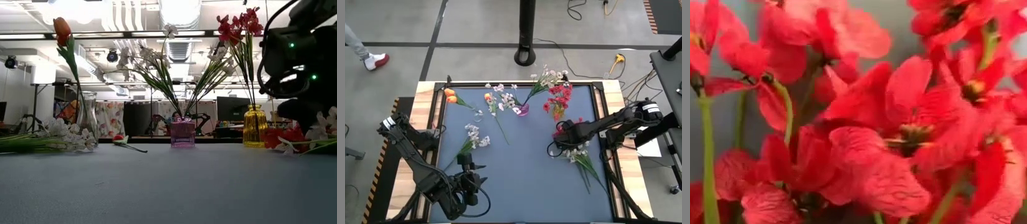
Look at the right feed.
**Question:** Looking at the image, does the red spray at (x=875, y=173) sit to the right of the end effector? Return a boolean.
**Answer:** False

